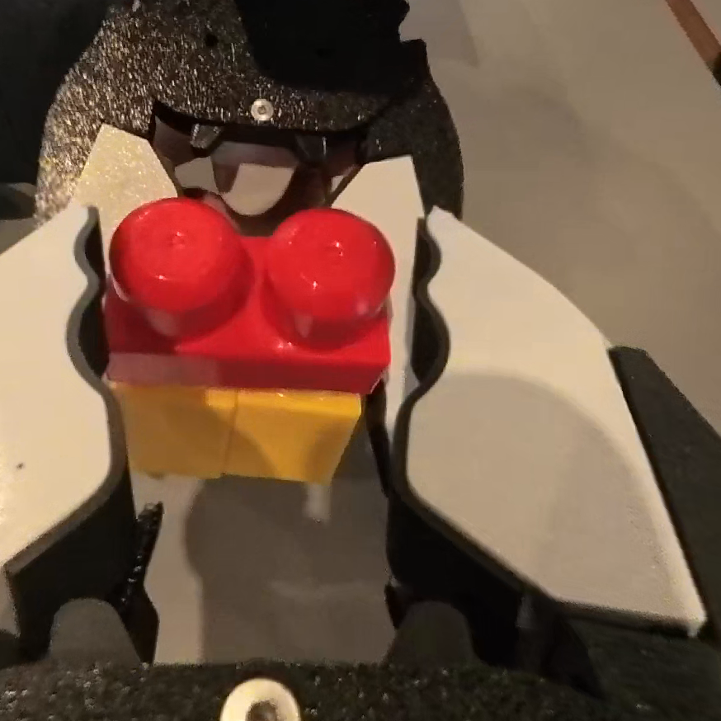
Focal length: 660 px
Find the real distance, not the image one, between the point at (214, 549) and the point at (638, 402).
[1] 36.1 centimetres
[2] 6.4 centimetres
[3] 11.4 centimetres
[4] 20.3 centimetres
[4] 20.3 centimetres
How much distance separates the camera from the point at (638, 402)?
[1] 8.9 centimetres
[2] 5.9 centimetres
[1] 8.9 centimetres
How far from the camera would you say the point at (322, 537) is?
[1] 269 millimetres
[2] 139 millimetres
[1] 269 millimetres
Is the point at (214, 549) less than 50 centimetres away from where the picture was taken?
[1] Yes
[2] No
[1] Yes
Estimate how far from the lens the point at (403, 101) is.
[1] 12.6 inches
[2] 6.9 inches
[2] 6.9 inches
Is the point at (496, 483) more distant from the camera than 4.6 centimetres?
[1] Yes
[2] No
[1] Yes
